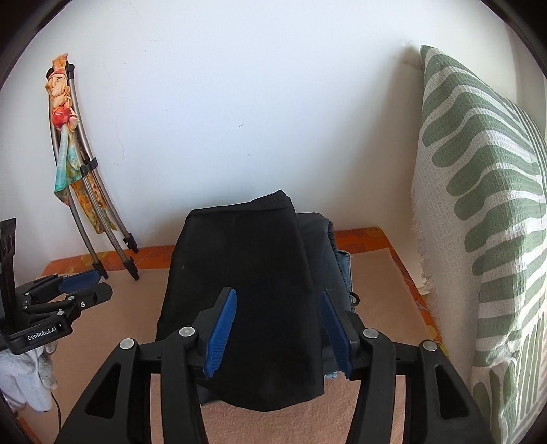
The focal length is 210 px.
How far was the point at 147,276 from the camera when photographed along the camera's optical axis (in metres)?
0.358

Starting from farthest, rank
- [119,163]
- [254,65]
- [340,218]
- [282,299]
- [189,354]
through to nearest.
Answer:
[340,218] > [119,163] > [254,65] > [282,299] > [189,354]

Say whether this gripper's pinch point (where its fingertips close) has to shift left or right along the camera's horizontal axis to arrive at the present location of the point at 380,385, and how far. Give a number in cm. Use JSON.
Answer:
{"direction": "right", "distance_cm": 3.0}

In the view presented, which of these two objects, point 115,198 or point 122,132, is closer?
point 122,132

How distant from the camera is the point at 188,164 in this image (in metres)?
0.352

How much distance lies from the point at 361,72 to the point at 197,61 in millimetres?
281

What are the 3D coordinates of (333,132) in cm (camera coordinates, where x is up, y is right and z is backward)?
(18.9, 10.6, -34.7)

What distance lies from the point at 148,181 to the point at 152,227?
11.5cm

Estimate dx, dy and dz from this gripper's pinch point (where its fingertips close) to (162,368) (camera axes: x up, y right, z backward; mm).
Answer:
(-7, -38, 78)

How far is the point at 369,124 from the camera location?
0.339m

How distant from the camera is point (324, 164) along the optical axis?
15.36 inches

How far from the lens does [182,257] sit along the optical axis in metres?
0.252

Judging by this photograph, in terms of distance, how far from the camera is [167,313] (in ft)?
0.670

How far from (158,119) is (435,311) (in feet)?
1.871

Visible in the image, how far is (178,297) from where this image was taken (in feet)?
0.711

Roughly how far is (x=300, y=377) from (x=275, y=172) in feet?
1.112

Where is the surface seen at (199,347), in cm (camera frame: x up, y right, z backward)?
(-4.2, -2.8, -6.7)

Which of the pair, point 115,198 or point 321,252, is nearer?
point 321,252

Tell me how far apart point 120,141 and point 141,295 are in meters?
0.293

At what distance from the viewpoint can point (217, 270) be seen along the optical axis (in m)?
0.241

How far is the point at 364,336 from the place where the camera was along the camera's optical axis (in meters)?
0.070

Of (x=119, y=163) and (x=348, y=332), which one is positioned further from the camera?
(x=119, y=163)

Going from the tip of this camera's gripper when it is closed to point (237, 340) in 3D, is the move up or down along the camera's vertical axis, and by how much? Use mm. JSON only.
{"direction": "down", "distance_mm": 68}

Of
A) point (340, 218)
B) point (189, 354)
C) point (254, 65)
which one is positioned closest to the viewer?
point (189, 354)

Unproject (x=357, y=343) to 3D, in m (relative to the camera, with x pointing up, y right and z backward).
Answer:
(-0.041, 0.031, -0.068)

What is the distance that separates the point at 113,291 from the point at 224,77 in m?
0.448

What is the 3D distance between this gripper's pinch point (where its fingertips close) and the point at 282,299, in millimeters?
86
